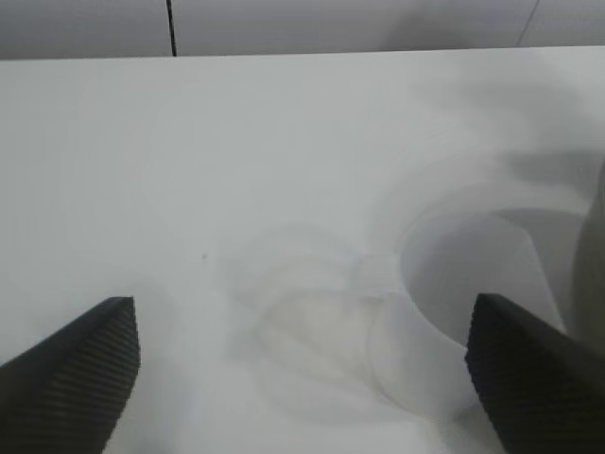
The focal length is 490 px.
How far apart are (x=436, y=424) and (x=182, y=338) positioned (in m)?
0.134

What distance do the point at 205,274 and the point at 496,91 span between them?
0.336 metres

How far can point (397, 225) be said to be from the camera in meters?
0.326

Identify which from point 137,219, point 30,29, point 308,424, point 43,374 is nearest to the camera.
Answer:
point 43,374

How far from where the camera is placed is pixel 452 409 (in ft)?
0.771

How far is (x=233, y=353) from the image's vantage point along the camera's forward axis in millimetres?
251

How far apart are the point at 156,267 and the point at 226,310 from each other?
0.051m

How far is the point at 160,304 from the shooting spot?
26.6 cm

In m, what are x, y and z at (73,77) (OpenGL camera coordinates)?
(-0.197, 0.115, -0.412)

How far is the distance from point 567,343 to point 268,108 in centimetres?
34.5

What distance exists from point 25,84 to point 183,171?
169 millimetres

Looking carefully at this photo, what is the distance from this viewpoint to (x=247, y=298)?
274 mm

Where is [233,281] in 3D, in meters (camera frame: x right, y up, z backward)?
(-0.044, -0.038, -0.282)

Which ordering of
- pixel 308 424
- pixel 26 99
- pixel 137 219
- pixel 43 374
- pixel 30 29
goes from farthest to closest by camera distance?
pixel 30 29 → pixel 26 99 → pixel 137 219 → pixel 308 424 → pixel 43 374

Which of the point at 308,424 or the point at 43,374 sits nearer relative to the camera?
the point at 43,374

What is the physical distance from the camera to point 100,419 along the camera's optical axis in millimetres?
104

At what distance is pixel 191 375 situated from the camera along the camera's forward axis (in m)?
0.240

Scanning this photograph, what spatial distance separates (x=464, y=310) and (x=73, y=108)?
0.322m

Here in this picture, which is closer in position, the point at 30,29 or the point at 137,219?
the point at 137,219

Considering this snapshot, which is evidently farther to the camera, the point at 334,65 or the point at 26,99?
the point at 334,65

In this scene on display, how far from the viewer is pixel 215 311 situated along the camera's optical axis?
26.6cm

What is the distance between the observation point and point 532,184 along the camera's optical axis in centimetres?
36.9

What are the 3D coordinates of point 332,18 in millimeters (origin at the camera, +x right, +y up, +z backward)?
(26, 215, -536)
